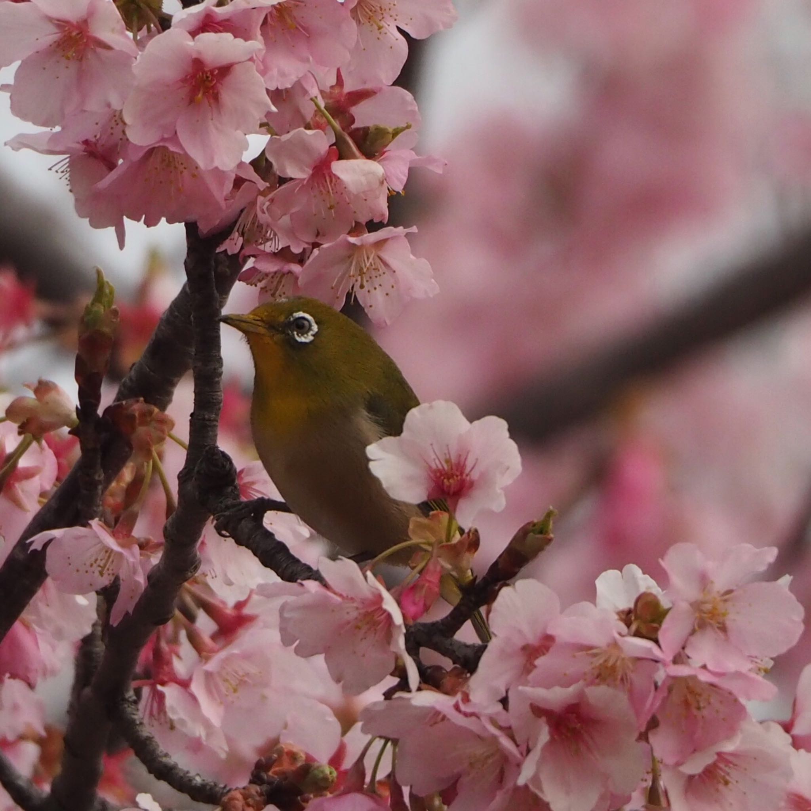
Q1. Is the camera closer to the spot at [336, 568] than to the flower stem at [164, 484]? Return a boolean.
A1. true

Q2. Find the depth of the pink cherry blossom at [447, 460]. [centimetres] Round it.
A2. 39

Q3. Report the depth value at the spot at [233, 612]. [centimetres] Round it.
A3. 48

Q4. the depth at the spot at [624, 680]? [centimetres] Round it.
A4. 36

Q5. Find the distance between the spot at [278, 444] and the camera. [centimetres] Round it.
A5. 50

